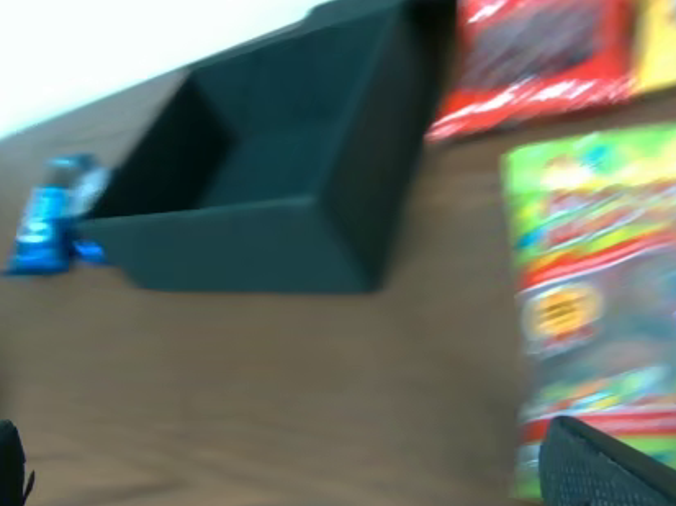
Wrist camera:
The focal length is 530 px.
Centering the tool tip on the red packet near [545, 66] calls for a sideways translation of 16 centimetres right.
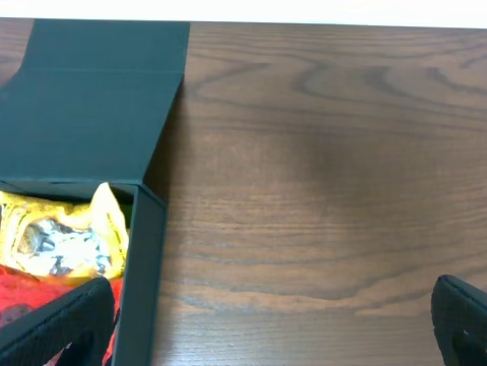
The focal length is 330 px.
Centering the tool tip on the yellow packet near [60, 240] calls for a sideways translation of 18 centimetres left.
